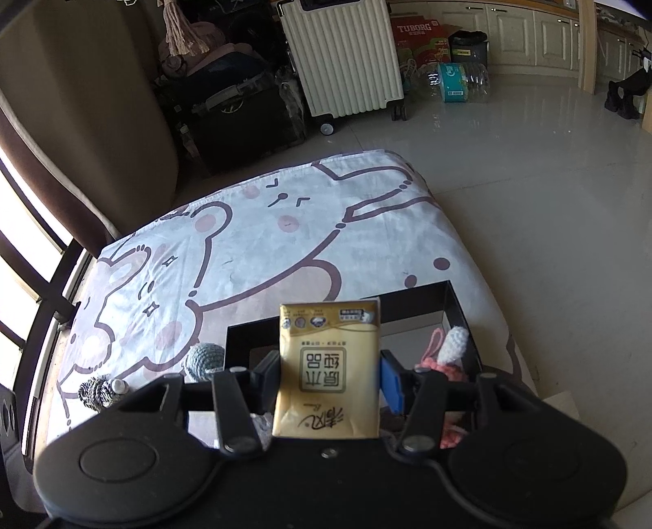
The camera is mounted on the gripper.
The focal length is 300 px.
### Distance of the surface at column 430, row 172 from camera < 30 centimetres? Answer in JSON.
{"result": false}

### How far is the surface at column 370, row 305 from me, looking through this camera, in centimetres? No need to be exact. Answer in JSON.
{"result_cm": 13}

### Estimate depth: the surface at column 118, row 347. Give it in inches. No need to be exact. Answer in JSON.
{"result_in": 14}

